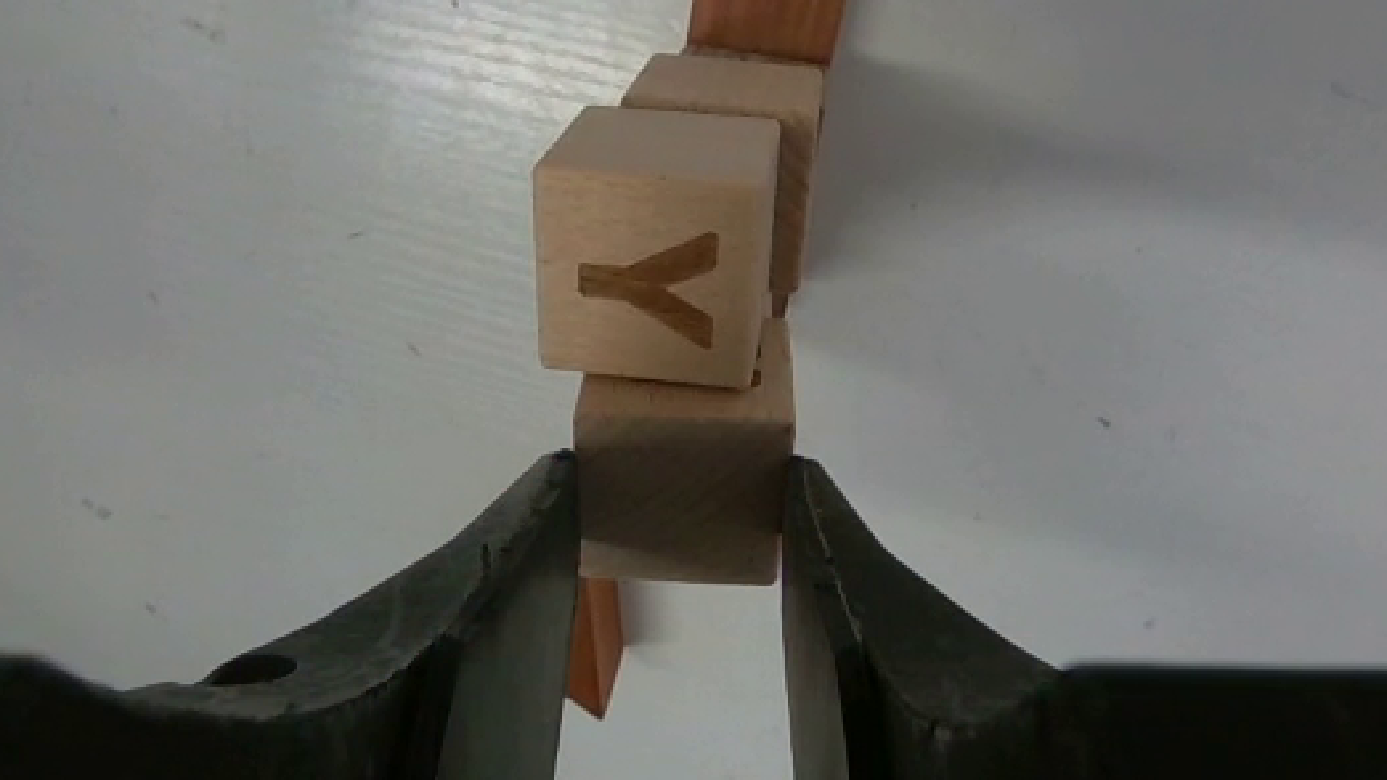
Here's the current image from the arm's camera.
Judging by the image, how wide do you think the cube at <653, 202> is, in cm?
3.1 cm.
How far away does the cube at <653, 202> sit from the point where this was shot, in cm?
13.3 cm.
